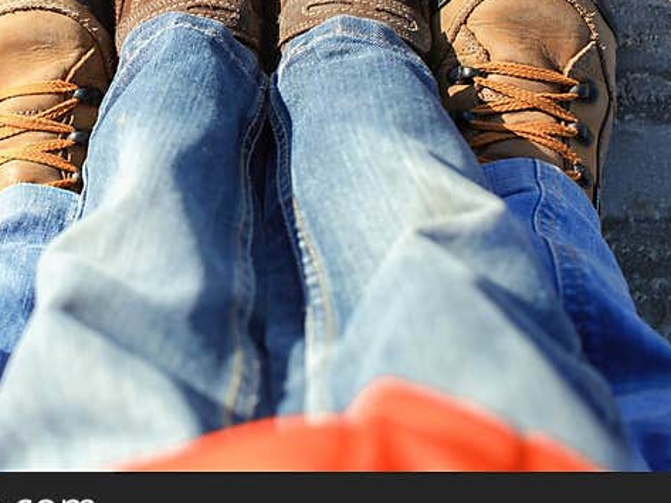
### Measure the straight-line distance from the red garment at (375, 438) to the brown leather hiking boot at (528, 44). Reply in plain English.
Around 14 inches, point to point.

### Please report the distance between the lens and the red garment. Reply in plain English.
It's about 18 inches away.

